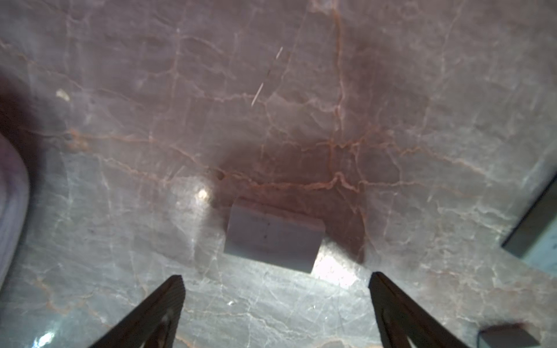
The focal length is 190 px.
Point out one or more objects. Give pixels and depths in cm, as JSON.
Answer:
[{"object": "white eraser", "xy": [272, 237], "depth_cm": 9.1}]

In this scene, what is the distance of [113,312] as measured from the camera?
11.7 cm

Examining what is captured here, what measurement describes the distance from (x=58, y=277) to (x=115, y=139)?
0.089 meters

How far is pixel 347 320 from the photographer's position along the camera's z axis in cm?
11.4

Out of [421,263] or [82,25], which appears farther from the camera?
[421,263]

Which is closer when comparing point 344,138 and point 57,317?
point 344,138

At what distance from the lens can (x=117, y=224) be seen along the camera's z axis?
0.103 m

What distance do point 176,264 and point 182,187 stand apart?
4.3cm

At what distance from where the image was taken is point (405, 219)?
98mm

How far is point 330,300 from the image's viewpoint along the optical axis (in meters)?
0.111

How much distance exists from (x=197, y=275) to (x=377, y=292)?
3.63 inches

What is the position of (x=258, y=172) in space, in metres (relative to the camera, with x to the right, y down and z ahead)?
(-0.008, 0.000, 0.094)

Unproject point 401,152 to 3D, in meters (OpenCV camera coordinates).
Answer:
(0.058, -0.009, 0.090)

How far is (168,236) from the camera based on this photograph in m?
0.104

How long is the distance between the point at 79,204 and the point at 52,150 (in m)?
0.027

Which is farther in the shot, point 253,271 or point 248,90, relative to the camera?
point 253,271

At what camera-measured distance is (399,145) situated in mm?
89

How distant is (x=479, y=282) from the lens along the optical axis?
0.345ft
